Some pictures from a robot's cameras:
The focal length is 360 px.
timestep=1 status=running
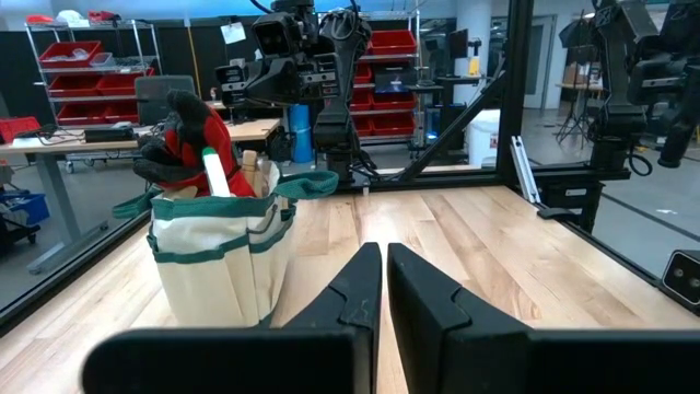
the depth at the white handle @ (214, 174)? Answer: Looks like 13.1in.
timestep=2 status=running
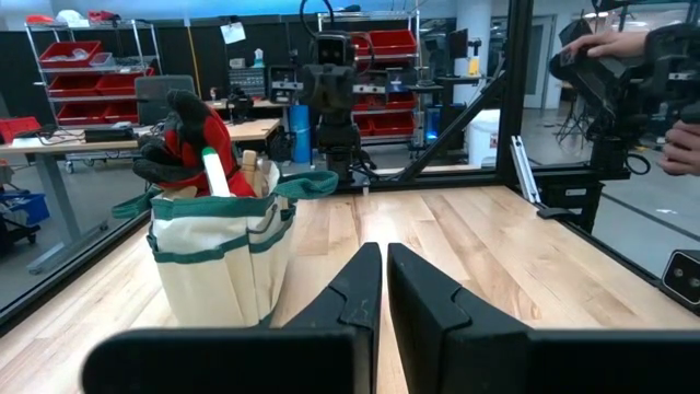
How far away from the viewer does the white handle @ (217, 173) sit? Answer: Somewhere near 13.2in.
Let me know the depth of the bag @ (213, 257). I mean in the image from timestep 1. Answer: 11.9in.
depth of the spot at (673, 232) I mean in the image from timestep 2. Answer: It's 94.3in away.
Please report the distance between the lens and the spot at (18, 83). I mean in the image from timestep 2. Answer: About 164.7in.
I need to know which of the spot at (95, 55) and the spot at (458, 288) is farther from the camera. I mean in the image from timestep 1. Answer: That's the spot at (95, 55).
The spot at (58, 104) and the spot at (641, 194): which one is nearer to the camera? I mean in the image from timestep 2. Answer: Should be the spot at (641, 194).
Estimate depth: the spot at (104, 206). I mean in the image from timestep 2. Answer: It's roughly 121.6in from the lens.
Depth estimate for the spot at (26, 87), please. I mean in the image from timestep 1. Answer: The depth is 165.4in.
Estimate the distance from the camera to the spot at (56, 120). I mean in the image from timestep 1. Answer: Close to 168.4in.
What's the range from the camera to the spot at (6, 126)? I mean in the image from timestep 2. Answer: Approximately 79.6in.
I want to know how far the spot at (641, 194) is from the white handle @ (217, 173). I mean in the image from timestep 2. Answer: I get 149.3in.
